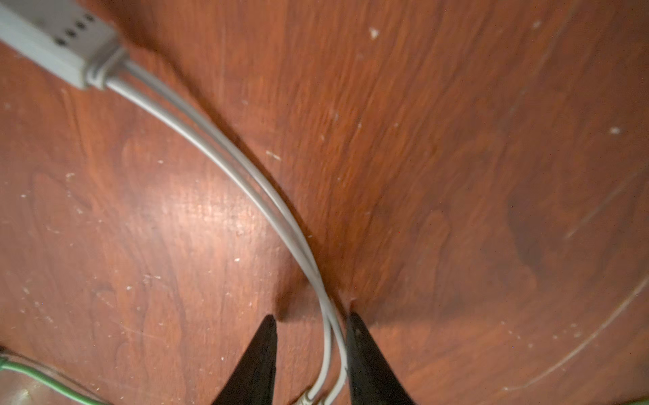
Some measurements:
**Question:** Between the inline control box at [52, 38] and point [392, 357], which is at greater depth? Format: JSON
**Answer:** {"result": "point [392, 357]"}

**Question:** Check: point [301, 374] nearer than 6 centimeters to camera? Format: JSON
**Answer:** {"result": false}

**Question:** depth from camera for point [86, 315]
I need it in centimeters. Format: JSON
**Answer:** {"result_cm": 11.3}

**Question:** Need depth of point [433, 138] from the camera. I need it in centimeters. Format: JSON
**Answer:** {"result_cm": 6.5}

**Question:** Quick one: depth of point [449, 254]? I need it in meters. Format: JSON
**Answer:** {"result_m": 0.080}

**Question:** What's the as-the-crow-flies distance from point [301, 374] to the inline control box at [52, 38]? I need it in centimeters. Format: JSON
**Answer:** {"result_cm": 14.5}

